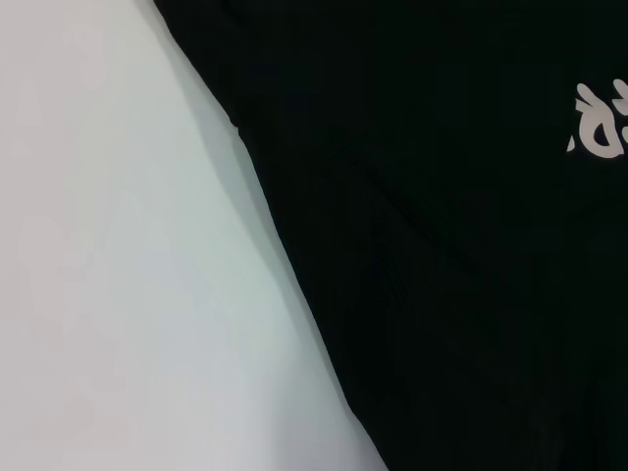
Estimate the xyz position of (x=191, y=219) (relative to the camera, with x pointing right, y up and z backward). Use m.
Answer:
(-0.044, 0.008, -0.229)

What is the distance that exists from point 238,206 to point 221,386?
72 millimetres

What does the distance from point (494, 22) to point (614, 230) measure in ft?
0.45

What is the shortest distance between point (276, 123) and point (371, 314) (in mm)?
93

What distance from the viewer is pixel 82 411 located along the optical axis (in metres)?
0.19

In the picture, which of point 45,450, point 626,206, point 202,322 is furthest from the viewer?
point 626,206

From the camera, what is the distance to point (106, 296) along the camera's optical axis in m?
0.20

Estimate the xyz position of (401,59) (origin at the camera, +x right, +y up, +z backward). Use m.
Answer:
(0.049, 0.093, -0.309)

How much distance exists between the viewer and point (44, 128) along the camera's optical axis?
0.733 ft

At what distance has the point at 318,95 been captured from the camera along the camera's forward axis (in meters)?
0.28

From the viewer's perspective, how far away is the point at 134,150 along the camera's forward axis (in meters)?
0.23

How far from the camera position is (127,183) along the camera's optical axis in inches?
8.89

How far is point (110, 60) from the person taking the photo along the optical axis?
0.812ft

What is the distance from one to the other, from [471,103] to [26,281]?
22.8cm

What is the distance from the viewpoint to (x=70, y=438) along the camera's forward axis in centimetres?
18.5

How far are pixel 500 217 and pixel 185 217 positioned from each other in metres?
0.15

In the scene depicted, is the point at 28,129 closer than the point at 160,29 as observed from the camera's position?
Yes

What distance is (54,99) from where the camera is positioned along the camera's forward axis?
23.0 centimetres

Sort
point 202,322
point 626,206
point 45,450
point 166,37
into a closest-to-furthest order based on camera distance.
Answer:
1. point 45,450
2. point 202,322
3. point 166,37
4. point 626,206

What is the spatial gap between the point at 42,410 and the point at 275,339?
8.0 centimetres

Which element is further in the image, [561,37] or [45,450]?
[561,37]

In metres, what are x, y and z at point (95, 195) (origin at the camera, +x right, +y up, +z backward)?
(-0.077, 0.016, -0.219)

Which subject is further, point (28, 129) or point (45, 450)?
point (28, 129)
